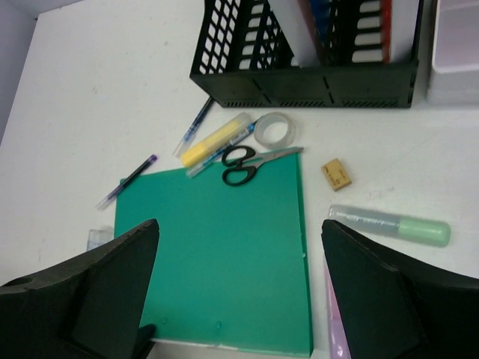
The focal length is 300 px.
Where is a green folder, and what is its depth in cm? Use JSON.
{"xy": [230, 284], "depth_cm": 37.2}
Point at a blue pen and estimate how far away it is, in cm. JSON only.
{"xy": [195, 170], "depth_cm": 43.1}
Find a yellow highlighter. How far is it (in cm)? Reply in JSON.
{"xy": [203, 149], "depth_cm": 41.9}
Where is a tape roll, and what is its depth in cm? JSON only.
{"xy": [275, 117], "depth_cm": 38.9}
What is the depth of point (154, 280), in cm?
42.3
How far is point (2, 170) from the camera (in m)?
0.673
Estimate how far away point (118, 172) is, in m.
0.506
